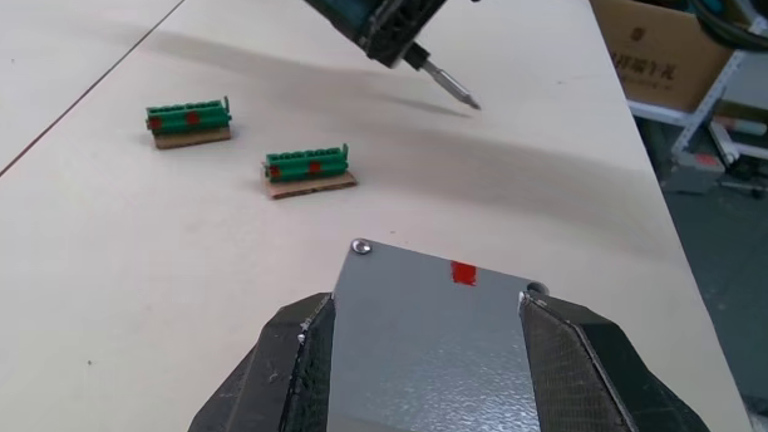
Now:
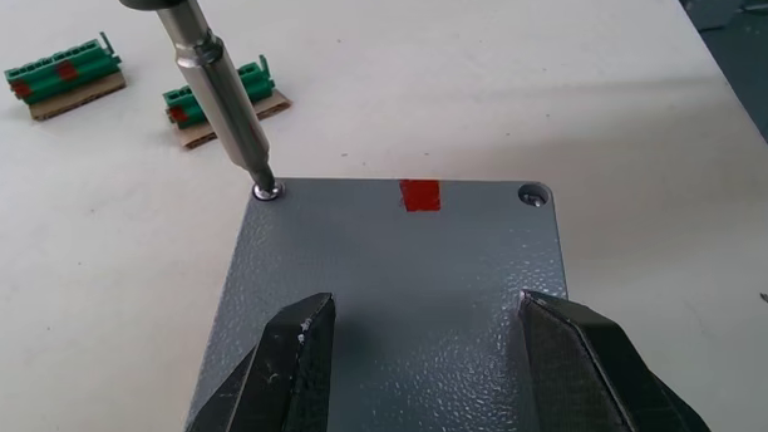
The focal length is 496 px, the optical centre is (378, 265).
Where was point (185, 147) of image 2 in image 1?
[272, 197]
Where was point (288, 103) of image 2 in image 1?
[355, 183]
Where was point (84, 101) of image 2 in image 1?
[197, 143]
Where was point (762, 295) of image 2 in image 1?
hidden
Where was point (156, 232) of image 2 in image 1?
[241, 256]
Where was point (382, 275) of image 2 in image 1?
[433, 318]
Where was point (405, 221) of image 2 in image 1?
[450, 289]
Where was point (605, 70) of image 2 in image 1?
[595, 215]
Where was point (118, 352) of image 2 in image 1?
[201, 338]
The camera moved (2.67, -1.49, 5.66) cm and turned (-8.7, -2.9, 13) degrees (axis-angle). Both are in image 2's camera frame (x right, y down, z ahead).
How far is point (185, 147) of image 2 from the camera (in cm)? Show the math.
In image 1: (272, 197)
Lens distortion: small
With the camera's turn undone = (272, 197) rotated by (8.7, 2.9, -13) degrees = (274, 143)
Parallax in x = 274 − 185 = 89 px
Pixels from centre = 274 − 378 = -104 px
Depth = (focal length × move right − pixels from centre × move ahead) / parallax = (496 × 2.67 − (-104) × 5.66) / 89 = (1324.32 − (-588.64)) / 89 = 1912.96 / 89 = 21.5 cm
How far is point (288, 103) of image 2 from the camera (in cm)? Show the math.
In image 1: (355, 183)
Lens distortion: small
With the camera's turn undone = (355, 183) rotated by (8.7, 2.9, -13) degrees = (352, 109)
Parallax in x = 352 − 288 = 64 px
Pixels from centre = 352 − 378 = -26 px
Depth = (focal length × move right − pixels from centre × move ahead) / parallax = (496 × 2.67 − (-26) × 5.66) / 64 = (1324.32 − (-147.16)) / 64 = 1471.48 / 64 = 23.0 cm
